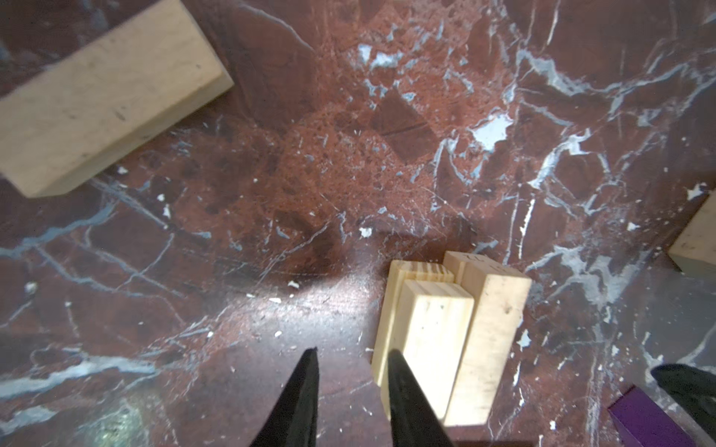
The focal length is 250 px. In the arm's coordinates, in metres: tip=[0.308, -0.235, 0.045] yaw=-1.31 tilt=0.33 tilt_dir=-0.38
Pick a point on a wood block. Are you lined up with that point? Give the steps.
Wood block: pixel (147, 73)
Where the gripper would land: (339, 312)
Offset right in the image ≈ -0.064 m
Offset up in the image ≈ 0.097 m
Image right, in the arm's axes = (cos(yaw), sin(yaw)) = (cos(-1.31), sin(-1.31)) = (0.258, -0.966)
Image up, in the arm's axes = (-sin(yaw), cos(yaw)) = (0.966, 0.258)
Move = offset right * image right + offset up * image up = -0.064 * (0.258, -0.966) + 0.097 * (0.966, 0.258) = (0.077, 0.087) m
Target = tip + move = (0.308, -0.235) + (0.077, 0.087) = (0.385, -0.148) m
Length of the move = sqrt(0.077^2 + 0.087^2) = 0.116 m
Lined up (within 0.02 m)? 0.116 >= 0.02, so no
